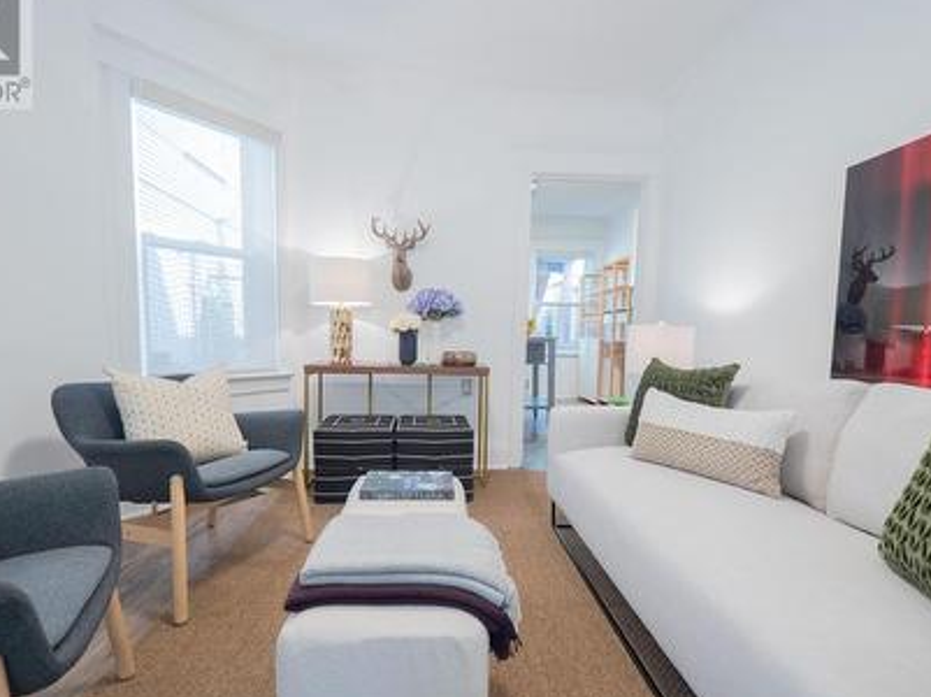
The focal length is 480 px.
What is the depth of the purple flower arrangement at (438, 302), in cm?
313.3
